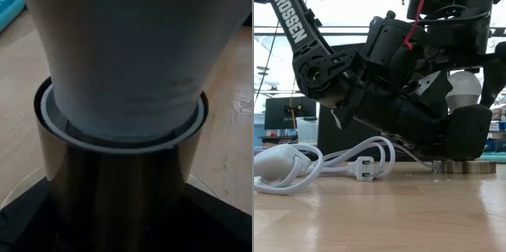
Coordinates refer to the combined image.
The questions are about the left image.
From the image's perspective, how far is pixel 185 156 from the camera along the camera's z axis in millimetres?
68

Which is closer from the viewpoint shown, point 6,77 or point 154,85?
point 154,85

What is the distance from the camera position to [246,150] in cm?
16.1

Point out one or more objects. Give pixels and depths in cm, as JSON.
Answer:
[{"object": "dark metallic socket", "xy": [119, 166], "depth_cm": 6.0}]

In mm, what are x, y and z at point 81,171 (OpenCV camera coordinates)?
(-10, 10, 63)

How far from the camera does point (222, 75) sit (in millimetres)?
230

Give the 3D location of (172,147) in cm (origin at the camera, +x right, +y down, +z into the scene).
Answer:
(1.0, 0.5, 6.2)

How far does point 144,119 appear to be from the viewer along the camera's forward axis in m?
0.060

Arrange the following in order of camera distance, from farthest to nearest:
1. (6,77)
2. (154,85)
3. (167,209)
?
(6,77)
(167,209)
(154,85)

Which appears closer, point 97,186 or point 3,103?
point 97,186

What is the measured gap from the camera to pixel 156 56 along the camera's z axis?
0.049 metres

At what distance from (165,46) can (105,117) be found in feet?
0.062

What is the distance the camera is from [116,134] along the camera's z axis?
0.061 m

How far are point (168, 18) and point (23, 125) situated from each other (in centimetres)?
14.9

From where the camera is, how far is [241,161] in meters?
0.154

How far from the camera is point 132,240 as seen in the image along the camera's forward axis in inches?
3.04

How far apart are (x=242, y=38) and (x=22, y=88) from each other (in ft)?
0.698

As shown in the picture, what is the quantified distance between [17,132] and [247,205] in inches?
5.16
